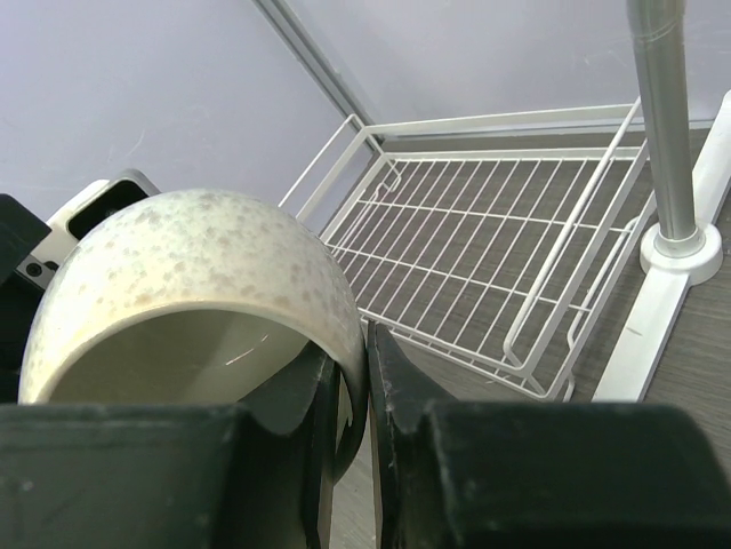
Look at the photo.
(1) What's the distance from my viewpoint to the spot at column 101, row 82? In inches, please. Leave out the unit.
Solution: 23.4
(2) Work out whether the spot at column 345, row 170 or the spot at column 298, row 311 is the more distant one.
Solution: spot at column 345, row 170
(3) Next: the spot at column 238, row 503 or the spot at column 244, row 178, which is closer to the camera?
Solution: spot at column 238, row 503
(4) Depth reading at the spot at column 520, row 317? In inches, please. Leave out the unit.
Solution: 11.8
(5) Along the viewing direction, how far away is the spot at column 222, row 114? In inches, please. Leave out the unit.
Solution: 27.6
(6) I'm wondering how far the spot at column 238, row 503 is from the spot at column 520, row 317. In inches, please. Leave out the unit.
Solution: 11.3
